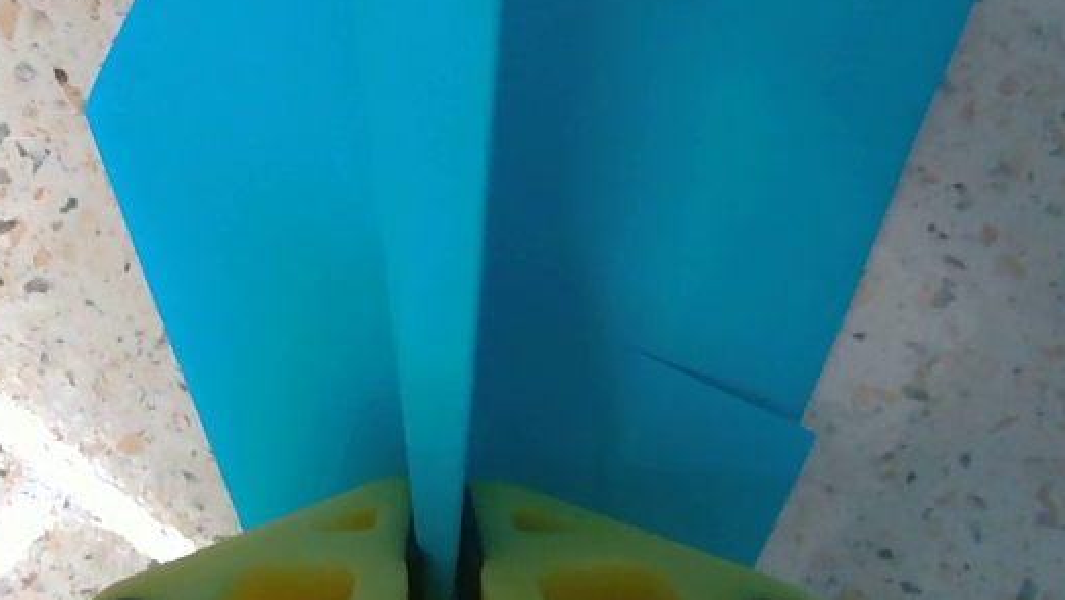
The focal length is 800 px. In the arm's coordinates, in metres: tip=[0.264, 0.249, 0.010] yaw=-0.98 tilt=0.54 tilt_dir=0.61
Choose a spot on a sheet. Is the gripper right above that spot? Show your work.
Sheet: pixel (592, 52)
Spot straight below the gripper: (443, 519)
Gap right in the picture: about 0.018 m
Gap up in the picture: about 0.054 m
Picture right, in the arm's axes = (cos(yaw), sin(yaw)) = (cos(-0.98), sin(-0.98)) = (0.557, -0.830)
Picture up, in the arm's axes = (-sin(yaw), cos(yaw)) = (0.830, 0.557)
Move = gap right * picture right + gap up * picture up = 0.018 * (0.557, -0.830) + 0.054 * (0.830, 0.557) = (0.055, 0.015) m
Target = tip + move = (0.264, 0.249) + (0.055, 0.015) = (0.319, 0.264) m
Length of the move = sqrt(0.055^2 + 0.015^2) = 0.057 m
Lined up (within 0.02 m)? 0.057 >= 0.02, so no
